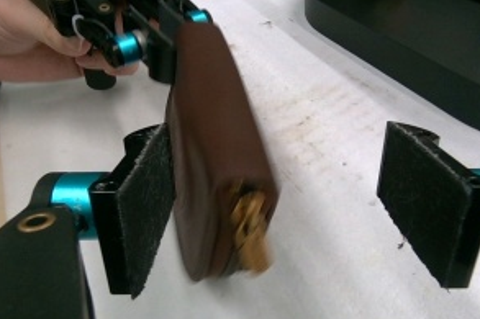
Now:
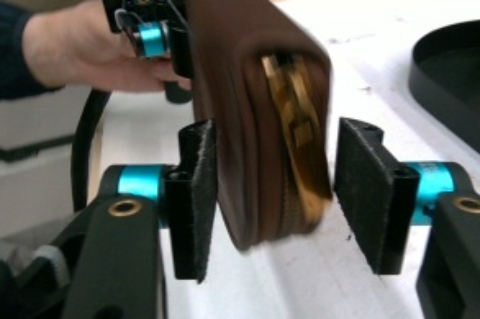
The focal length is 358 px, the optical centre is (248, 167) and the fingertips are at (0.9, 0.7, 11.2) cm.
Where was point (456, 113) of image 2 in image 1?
[351, 33]
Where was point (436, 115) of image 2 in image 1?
[332, 37]
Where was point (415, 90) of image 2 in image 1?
[311, 18]
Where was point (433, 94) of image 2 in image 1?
[328, 19]
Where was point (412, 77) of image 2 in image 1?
[307, 7]
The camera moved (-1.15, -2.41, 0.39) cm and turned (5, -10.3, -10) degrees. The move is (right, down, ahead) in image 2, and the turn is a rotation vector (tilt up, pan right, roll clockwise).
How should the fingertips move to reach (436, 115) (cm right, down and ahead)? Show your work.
Match in image 1: (332, 37)
Lens distortion: small
With the camera's turn undone = (332, 37) rotated by (-5, 10.3, 10) degrees = (420, 87)
Disparity in y = 87 - 115 = -28 px
Pixels from centre = 87 - 167 = -80 px
Depth = (focal length * move down - pixels from centre * move ahead) / disparity = (358 * (-2.41) - (-80) * 0.39) / (-28) = (-862.78 - (-31.2)) / (-28) = -831.58 / (-28) = 29.7 cm
Right of the camera = (x - centre x) * depth / focal length = (436 - 248) * 29.7 / 358 = 15.6 cm
Down from the camera = (y - centre y) * depth / focal length = (115 - 167) * 29.7 / 358 = -4.3 cm
Offset = (right, down, depth) - fingertips = (15.6, -4.3, 29.7) - (0.9, 0.7, 11.2) = (14.7, -5.0, 18.5) cm
Would closing now pinch that exact spot? no
